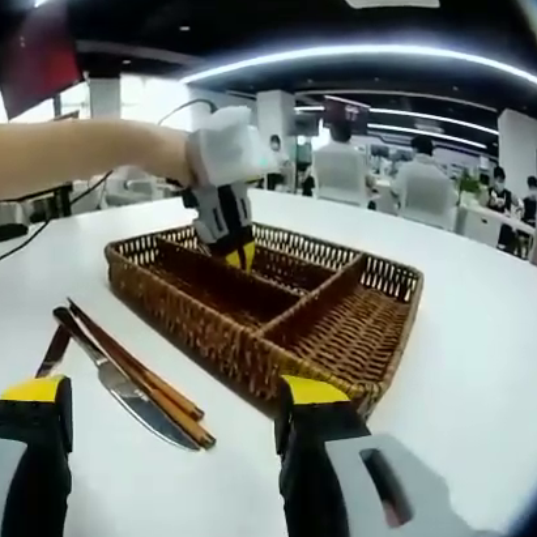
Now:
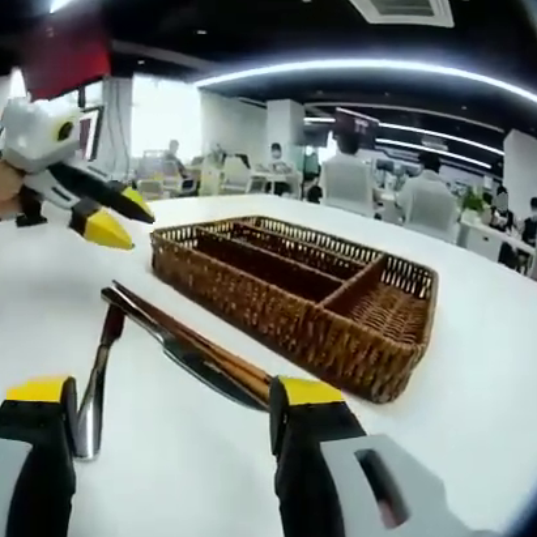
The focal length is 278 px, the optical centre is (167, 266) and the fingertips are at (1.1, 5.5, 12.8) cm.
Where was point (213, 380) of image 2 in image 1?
[140, 411]
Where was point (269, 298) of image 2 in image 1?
[207, 322]
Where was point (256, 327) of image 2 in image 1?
[198, 350]
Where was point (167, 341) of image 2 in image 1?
[103, 366]
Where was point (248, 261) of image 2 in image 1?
[205, 273]
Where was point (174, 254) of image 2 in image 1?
[124, 270]
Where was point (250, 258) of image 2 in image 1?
[206, 269]
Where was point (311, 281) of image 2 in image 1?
[268, 295]
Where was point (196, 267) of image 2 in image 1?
[143, 284]
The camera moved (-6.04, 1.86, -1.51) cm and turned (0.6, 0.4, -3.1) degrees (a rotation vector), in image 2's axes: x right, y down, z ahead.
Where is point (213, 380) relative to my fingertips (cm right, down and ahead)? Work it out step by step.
Match in image 1: (140, 411)
Lens distortion: too large to triangulate
Depth by eye: about 19.3 cm
Right of the camera: about 3.4 cm
Down from the camera: about 8.5 cm
From the fingertips = (right, down, depth) - fingertips = (3.4, 8.5, 19.3) - (1.1, 5.5, 12.8) = (2.3, 3.0, 6.5) cm
Between the fingers? no
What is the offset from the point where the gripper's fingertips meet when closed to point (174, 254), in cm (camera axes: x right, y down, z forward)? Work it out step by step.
Match in image 1: (124, 270)
Lens distortion: small
Without the rotation = (124, 270) rotated by (-0.6, -0.4, 3.1) degrees = (122, 271)
Parallax in x = 122 - 174 = -52 px
Pixels from centre = 122 - 167 = -45 px
Depth = (focal length * move right - pixels from centre * move ahead) / parallax = (278 * (-6.04) - (-45) * (-1.51)) / (-52) = (-1679.12 - 67.95) / (-52) = -1747.07 / (-52) = 33.6 cm
Right of the camera: about 0.8 cm
Down from the camera: about -1.6 cm
From the fingertips = (right, down, depth) - fingertips = (0.8, -1.6, 33.6) - (1.1, 5.5, 12.8) = (-0.3, -7.1, 20.8) cm
Between the fingers? no
